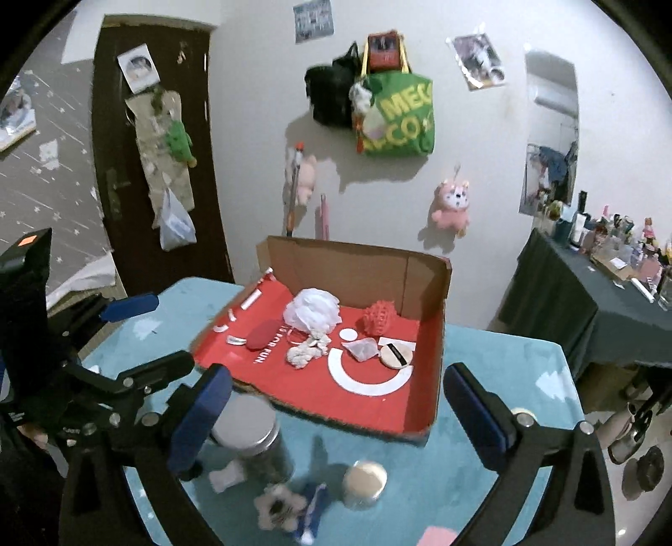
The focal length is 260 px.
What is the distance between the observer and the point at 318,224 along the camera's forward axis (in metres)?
1.366

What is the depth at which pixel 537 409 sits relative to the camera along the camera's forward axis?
28.0 cm

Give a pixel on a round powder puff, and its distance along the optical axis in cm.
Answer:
(391,358), 39.2 cm

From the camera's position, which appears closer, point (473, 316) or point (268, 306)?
point (268, 306)

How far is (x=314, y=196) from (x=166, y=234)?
808 millimetres

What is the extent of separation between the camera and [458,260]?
1.191 m

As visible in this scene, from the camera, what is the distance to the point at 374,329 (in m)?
0.428

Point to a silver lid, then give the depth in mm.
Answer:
(252, 437), 174 mm

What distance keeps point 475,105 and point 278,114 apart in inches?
38.00

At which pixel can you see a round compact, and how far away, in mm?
(364, 483), 179 mm

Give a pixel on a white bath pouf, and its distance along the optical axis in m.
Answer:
(313, 313), 0.426 m

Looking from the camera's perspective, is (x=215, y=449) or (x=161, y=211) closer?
(x=215, y=449)

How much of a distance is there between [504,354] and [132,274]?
149.4 cm

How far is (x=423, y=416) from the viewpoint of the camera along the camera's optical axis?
285 millimetres

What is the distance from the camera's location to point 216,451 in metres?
0.264

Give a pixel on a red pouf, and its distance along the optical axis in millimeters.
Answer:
[378, 317], 413 millimeters

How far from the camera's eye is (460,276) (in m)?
1.228

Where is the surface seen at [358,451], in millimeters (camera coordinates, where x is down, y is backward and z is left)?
(199, -275, -26)

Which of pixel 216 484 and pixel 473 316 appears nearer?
pixel 216 484

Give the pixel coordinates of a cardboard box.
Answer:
(424, 416)

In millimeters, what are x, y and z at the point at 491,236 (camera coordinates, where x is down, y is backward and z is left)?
(-263, -1060, -744)

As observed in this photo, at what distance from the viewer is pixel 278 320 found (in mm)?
463

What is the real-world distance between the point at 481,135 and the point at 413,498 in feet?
4.055
